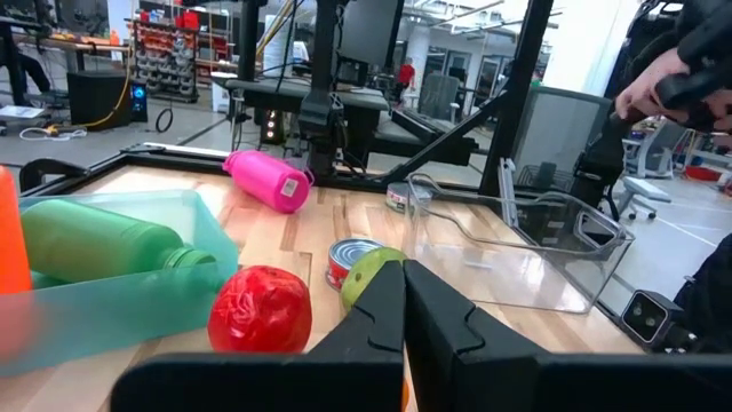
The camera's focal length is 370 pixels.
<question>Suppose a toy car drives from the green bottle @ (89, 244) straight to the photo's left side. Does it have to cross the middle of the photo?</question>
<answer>no</answer>
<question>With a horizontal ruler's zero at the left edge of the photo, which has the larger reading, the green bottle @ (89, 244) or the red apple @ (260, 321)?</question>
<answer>the red apple</answer>
